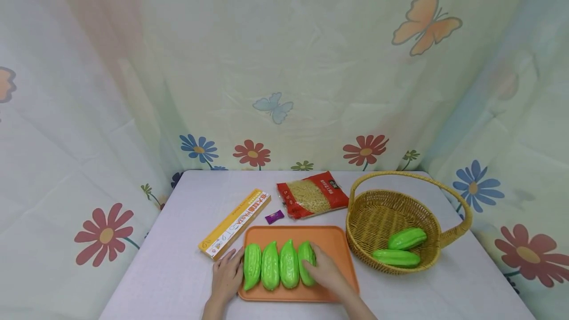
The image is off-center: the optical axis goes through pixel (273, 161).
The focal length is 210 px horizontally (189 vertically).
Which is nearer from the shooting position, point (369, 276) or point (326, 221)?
point (369, 276)

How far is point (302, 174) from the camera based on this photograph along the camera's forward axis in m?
0.88

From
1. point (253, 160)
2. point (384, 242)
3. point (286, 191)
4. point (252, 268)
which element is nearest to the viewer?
point (252, 268)

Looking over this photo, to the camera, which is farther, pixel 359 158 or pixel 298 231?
pixel 359 158

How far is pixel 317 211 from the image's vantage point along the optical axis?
0.69 m

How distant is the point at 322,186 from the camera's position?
2.475 ft

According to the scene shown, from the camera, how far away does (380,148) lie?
30.57 inches

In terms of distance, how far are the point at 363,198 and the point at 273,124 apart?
0.40m

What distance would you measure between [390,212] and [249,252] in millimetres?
468

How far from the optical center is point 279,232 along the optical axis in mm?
670

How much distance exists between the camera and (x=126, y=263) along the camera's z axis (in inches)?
24.30

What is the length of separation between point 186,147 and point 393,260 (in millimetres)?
789

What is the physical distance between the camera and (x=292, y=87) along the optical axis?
24.33 inches

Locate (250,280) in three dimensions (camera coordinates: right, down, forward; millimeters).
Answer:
(-57, 331, 528)

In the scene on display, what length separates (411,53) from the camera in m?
0.55

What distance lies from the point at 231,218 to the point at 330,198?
0.34 m

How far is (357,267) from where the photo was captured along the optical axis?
56.3 cm

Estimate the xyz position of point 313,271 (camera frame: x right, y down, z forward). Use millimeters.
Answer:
(92, 282, 483)

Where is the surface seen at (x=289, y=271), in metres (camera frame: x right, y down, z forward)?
(0.040, 0.308, 0.531)

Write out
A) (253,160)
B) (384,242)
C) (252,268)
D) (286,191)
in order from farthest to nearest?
(253,160) → (286,191) → (384,242) → (252,268)

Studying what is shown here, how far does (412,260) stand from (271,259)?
357mm

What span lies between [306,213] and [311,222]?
0.117 feet

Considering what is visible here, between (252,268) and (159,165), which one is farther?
(159,165)
